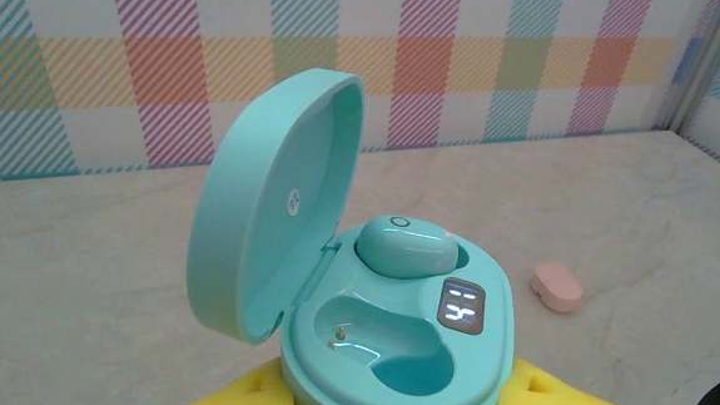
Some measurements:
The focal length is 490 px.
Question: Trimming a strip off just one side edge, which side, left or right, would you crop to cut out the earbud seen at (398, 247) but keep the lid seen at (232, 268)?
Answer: right

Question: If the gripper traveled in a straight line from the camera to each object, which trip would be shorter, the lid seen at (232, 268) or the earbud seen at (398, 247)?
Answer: the lid

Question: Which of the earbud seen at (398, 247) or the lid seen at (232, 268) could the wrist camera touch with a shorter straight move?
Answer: the lid

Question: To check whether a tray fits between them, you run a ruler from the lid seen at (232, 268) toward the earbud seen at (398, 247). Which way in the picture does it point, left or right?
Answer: right

